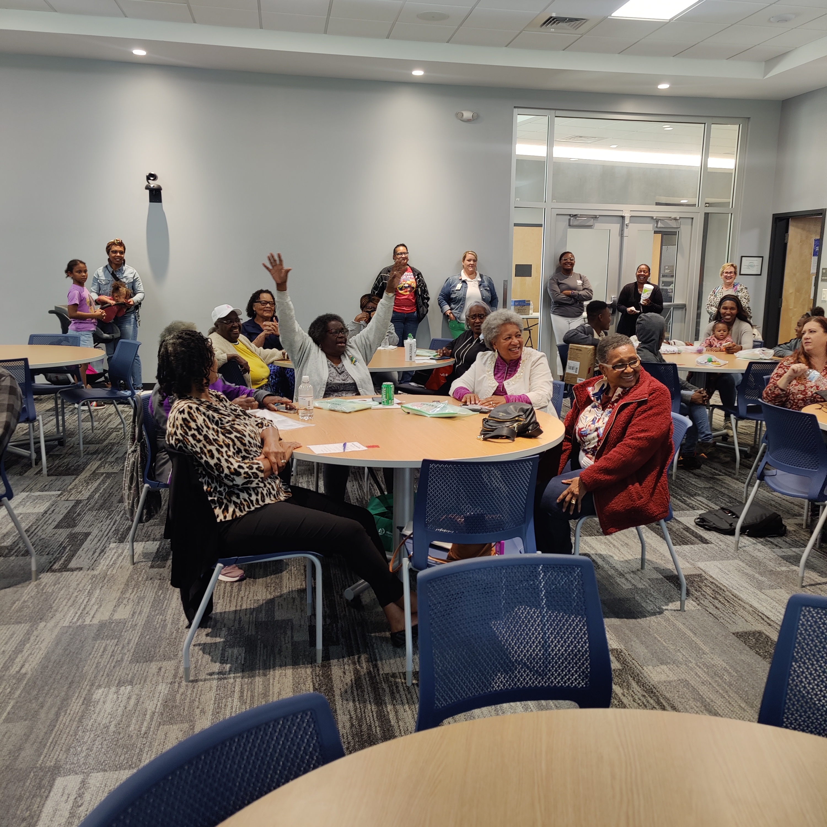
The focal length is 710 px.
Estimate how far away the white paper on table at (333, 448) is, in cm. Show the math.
Endpoints: (310, 450), (364, 445)
Real size ≈ 22.8 cm
Size in the image = √((364 - 310)² + (450 - 445)²) = 54 px
Depth = focal length × real size / size in the image = 710 × 22.8 / 54 = 299.8 cm
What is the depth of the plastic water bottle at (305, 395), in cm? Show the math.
Endpoints: (305, 374), (305, 420)
Real size ≈ 23.8 cm
Size in the image = 420 - 374 = 46 px
Depth = focal length × real size / size in the image = 710 × 23.8 / 46 = 367.3 cm
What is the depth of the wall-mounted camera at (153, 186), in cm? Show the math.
Endpoints: (149, 172), (158, 203)
Real size ≈ 39.0 cm
Size in the image = √((158 - 149)² + (203 - 172)²) = 32 px
Depth = focal length × real size / size in the image = 710 × 39.0 / 32 = 865.3 cm
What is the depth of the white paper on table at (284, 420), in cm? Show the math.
Endpoints: (246, 411), (315, 424)
Real size ≈ 35.3 cm
Size in the image = √((315 - 246)² + (424 - 411)²) = 70 px
Depth = focal length × real size / size in the image = 710 × 35.3 / 70 = 358.0 cm
